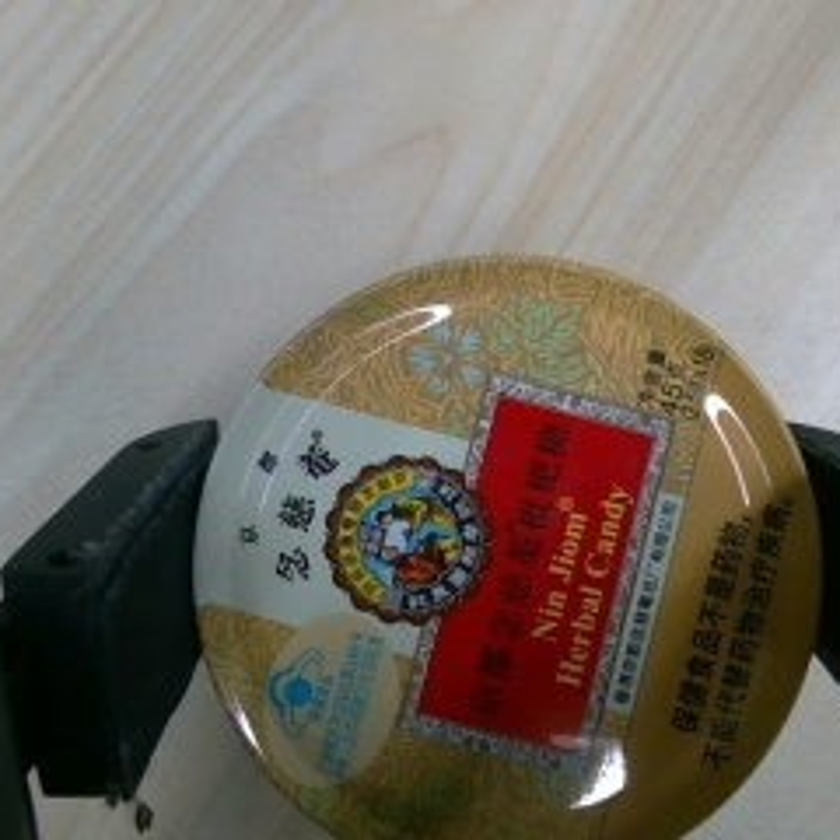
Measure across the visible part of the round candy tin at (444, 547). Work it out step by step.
Real size ≈ 6.7 cm
Endpoints: (197, 547), (817, 547)
Size in the image = 817 - 197 = 620 px
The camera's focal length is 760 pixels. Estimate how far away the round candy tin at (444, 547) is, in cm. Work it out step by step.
Distance = focal length × real size / size in the image = 760 × 6.7 / 620 = 8.2 cm
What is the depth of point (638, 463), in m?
0.081
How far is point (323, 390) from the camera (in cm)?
8.2
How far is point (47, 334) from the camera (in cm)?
12.7
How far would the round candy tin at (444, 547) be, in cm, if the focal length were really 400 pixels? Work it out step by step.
Distance = focal length × real size / size in the image = 400 × 6.7 / 620 = 4.3 cm
